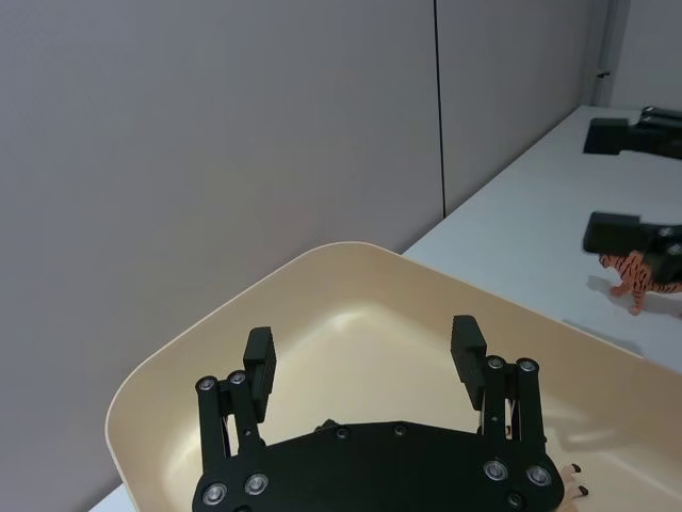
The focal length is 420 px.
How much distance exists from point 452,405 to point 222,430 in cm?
23.3

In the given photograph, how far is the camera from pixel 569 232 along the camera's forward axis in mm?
496

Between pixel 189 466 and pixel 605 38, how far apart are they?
975 millimetres

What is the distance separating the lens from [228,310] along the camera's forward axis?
0.315 m

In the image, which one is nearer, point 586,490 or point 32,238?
point 32,238

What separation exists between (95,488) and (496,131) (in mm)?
611

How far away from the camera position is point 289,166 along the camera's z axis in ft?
1.082

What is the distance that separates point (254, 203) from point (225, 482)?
0.238 m

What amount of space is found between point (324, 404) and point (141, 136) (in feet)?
0.742

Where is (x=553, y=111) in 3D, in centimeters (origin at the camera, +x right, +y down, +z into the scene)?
(38.6, -26.5, 75.2)

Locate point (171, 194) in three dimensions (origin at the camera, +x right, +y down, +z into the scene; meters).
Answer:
(-0.107, -0.040, 0.265)

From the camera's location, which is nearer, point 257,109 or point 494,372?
point 494,372

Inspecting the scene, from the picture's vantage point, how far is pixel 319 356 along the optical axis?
1.184ft

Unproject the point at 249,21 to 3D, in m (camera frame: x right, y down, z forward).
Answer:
(-0.058, -0.152, 0.269)

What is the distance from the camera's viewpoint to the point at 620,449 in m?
0.265

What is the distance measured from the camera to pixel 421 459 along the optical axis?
0.346 ft

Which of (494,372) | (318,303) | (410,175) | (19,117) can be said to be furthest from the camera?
(410,175)

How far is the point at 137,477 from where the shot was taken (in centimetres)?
24.6

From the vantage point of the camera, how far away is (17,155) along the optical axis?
0.650ft

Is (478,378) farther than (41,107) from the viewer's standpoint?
No

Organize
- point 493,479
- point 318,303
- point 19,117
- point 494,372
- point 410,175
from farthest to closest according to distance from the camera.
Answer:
point 410,175 → point 318,303 → point 19,117 → point 494,372 → point 493,479

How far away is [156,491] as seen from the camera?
0.263 metres

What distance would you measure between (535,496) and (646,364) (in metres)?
0.193
